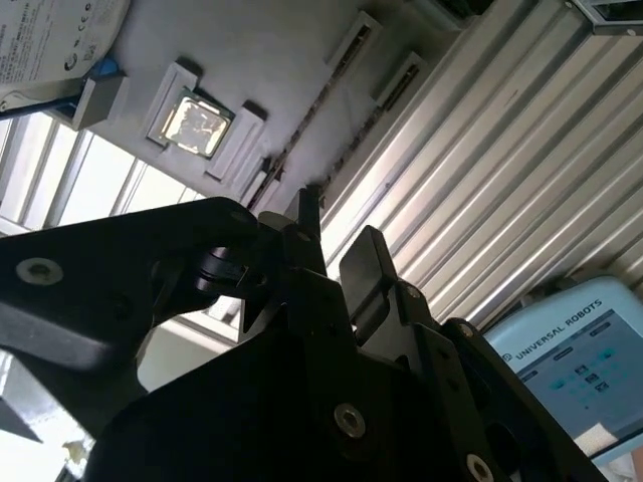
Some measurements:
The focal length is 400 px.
How far off is the point at 496,392 from whoever took this picture? Answer in a sentence. The point at 496,392 lies at roughly 9.5 centimetres from the camera.
Which object has the greater depth, the point at 598,427 or the point at 511,151? Answer in a sentence. When the point at 598,427 and the point at 511,151 are compared by camera distance, the farther is the point at 598,427.
Relative to the camera, is the point at 178,360 farther off than the point at 619,180? True or false? true
Compute the depth of the point at 117,342 in camera coordinates. Answer in a sentence. The z-distance from the camera to the point at 117,342 is 6.4 centimetres.
Is distance camera to the point at 236,33 smaller than 11 centimetres? True or false? false
How far apart, point to point, are the point at 511,151 and the point at 236,33? Answer in a sentence. The real-world distance between the point at 511,151 and the point at 236,33 is approximately 20.4 centimetres.
